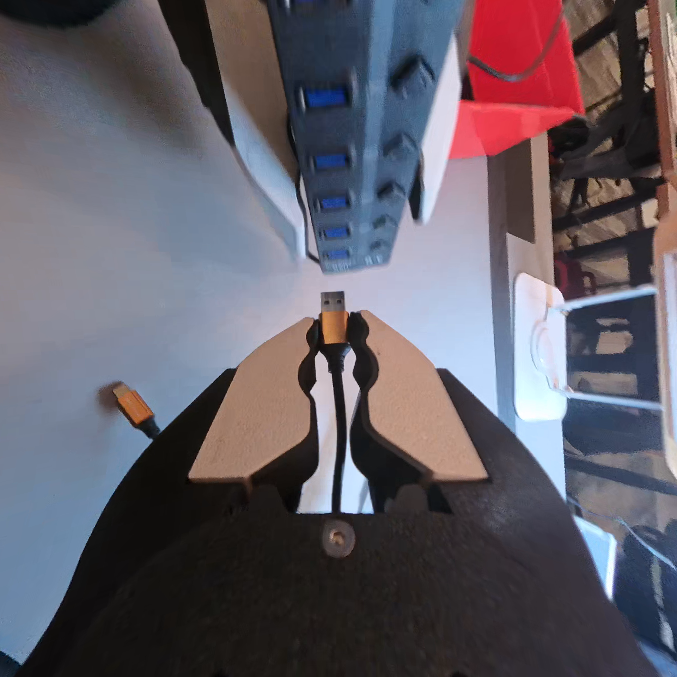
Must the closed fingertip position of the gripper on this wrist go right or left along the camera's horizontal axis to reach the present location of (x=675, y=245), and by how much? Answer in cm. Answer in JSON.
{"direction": "right", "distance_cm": 37.8}

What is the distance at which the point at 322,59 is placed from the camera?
0.246 ft

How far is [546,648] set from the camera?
0.038 m

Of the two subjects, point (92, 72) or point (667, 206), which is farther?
point (667, 206)

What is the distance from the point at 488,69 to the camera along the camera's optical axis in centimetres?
31.3

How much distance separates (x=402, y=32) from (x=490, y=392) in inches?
15.59

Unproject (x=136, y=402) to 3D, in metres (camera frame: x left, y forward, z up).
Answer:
(0.122, 0.171, -0.039)

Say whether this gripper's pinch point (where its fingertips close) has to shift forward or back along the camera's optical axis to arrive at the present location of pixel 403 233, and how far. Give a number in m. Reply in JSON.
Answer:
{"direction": "forward", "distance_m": 0.172}

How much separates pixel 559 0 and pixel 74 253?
545 millimetres

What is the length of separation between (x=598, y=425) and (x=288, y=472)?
2187mm

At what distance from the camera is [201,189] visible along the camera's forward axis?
20.8 centimetres

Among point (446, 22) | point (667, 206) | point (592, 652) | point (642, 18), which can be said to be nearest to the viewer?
point (592, 652)

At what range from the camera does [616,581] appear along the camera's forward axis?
152.3 cm

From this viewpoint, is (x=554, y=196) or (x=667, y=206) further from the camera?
(x=554, y=196)

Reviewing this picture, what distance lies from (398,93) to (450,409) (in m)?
0.095

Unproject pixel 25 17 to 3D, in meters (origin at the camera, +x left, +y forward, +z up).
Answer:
(0.176, 0.160, 0.181)

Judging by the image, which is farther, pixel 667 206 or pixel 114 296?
pixel 667 206

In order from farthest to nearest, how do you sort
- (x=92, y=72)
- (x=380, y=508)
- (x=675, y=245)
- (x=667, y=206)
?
(x=667, y=206) > (x=675, y=245) > (x=380, y=508) > (x=92, y=72)

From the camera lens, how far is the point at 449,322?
1.143 feet

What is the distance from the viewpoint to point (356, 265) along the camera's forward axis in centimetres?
17.3

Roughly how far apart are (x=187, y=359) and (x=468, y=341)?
1.054ft

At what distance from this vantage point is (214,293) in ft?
0.685

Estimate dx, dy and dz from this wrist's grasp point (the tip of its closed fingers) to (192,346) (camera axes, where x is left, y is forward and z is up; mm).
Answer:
(102, 55, -14)

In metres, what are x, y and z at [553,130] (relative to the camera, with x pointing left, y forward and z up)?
(-1.211, 1.603, 1.175)

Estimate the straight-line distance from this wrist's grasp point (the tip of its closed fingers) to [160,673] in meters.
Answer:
0.121

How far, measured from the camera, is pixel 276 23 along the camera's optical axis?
0.068 metres

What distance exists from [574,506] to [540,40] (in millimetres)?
2630
